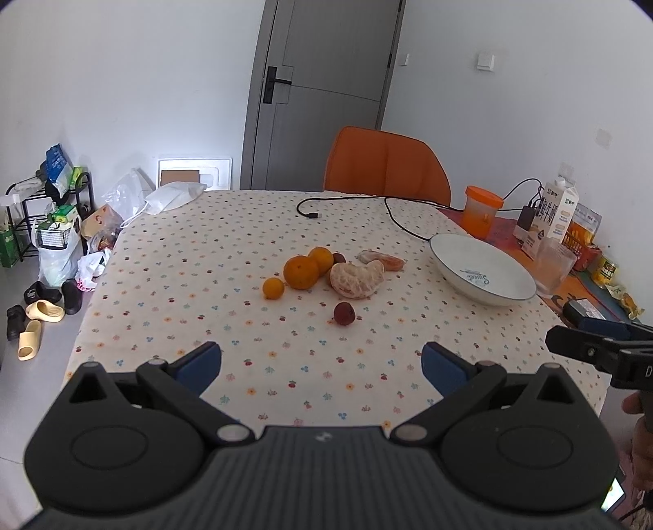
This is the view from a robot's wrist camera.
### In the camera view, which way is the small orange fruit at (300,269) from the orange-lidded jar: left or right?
left

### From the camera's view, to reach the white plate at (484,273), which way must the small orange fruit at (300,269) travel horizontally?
right

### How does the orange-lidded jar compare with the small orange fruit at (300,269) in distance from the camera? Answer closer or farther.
farther

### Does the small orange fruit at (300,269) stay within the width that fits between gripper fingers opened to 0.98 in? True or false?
false

